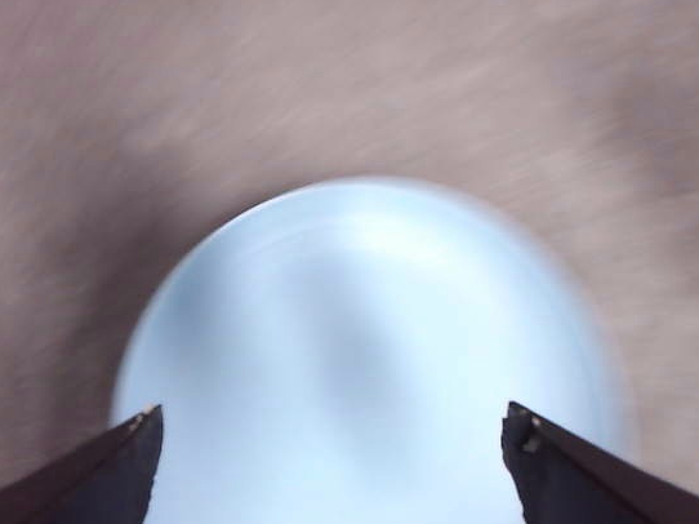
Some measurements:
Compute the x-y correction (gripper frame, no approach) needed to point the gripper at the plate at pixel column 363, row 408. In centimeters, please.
Right 1.3 centimetres, down 5.7 centimetres.
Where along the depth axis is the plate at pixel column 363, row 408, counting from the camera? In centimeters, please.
24.9 centimetres.
